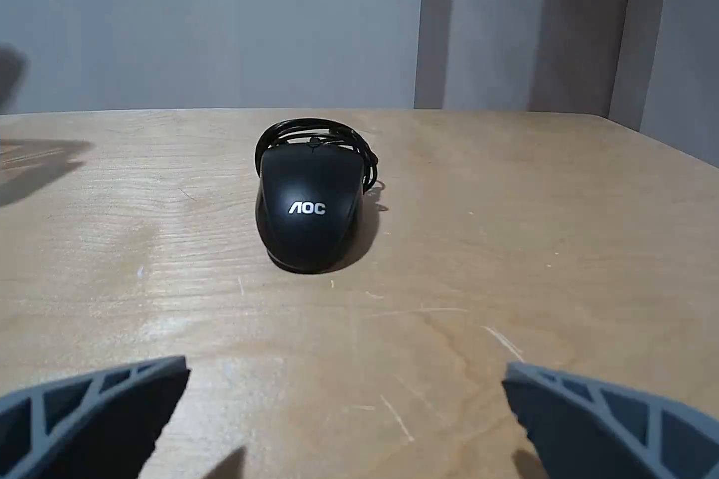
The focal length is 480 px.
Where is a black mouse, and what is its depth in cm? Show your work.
Location: (318, 166)
Opposite edges: (257, 195), (363, 195)
Size in the image = 363 - 257 = 106 px
True size ~ 5.3 cm
Depth = focal length * true size / size in the image = 480 * 5.3 / 106 = 24.0 cm
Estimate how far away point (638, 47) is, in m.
1.504
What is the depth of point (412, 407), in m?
0.156
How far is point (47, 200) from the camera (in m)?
0.309
